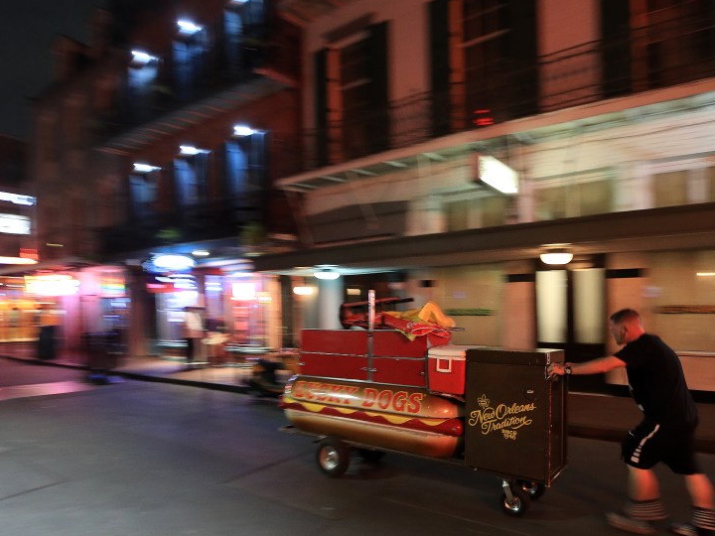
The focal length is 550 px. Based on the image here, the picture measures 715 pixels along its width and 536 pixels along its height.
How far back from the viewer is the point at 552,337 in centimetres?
1078

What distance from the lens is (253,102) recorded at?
637 inches

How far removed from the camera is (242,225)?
574 inches

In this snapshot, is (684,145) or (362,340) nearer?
(362,340)

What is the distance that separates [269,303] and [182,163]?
6282 mm

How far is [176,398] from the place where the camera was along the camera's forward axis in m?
11.8

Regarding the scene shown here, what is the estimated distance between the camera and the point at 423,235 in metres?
10.1

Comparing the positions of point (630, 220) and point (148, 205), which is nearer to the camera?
point (630, 220)

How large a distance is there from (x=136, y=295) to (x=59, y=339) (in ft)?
15.2

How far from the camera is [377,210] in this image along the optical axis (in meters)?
13.3

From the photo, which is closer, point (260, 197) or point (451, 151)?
point (451, 151)

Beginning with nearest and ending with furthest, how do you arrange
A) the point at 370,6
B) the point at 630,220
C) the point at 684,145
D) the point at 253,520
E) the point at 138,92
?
the point at 253,520 → the point at 630,220 → the point at 684,145 → the point at 370,6 → the point at 138,92

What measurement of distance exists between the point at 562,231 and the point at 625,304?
252cm

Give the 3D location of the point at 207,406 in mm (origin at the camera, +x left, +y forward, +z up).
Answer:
(2891, 10801, -2671)

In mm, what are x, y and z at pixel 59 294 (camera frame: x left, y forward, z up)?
(12080, 22951, -1066)

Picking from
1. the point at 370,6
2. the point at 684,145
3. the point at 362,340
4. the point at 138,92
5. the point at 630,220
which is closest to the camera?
the point at 362,340

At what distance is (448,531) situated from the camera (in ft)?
15.3

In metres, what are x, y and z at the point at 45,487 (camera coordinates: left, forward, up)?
(3.33, 6.06, -2.35)

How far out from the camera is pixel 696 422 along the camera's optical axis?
14.4 ft

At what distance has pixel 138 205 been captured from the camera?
20887 mm

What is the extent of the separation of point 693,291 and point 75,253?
22.7 m

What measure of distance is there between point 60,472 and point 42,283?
18266 mm

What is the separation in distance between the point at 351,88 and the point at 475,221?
16.6 ft
